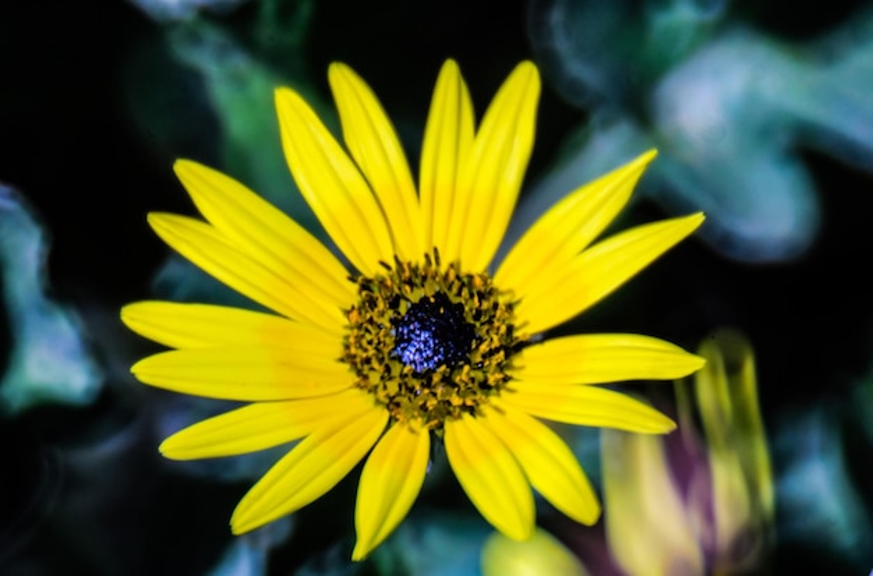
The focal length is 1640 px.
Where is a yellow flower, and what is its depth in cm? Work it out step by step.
Location: (406, 317)
Edge pixels: (126, 321), (699, 359)
Apparent span = sqrt((699 - 126)^2 + (359 - 321)^2) = 574 px
True span ≈ 5.2 cm
Depth = focal length * true span / apparent span = 1640 * 5.2 / 574 = 14.9 cm
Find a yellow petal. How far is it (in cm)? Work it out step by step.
Location: (735, 438)
Edge pixels: (721, 329), (749, 552)
Apparent span = sqrt((749 - 721)^2 + (552 - 329)^2) = 225 px
True span ≈ 2.1 cm
Depth = focal length * true span / apparent span = 1640 * 2.1 / 225 = 15.3 cm
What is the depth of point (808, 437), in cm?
15.7
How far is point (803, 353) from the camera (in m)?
0.159
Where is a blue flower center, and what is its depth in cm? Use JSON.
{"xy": [433, 334], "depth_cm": 14.9}
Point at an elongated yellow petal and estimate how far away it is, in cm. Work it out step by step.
Location: (243, 373)
Edge pixels: (131, 370), (352, 378)
Apparent span = sqrt((352 - 131)^2 + (378 - 370)^2) = 221 px
True span ≈ 2.0 cm
Depth = focal length * true span / apparent span = 1640 * 2.0 / 221 = 14.8 cm
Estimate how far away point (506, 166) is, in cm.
15.1
